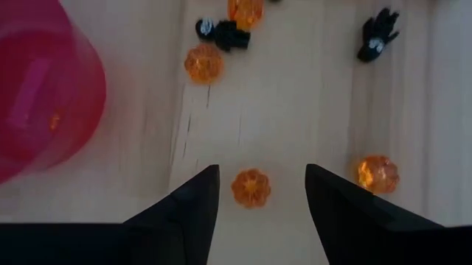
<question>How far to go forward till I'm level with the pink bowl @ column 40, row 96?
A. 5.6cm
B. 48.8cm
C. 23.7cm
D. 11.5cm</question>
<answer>A</answer>
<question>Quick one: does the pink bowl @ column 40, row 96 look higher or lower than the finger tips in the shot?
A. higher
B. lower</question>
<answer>A</answer>
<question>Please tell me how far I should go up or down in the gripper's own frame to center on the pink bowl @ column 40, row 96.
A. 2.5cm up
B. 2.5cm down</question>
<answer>A</answer>
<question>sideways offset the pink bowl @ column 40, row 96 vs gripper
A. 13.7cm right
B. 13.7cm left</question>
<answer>B</answer>
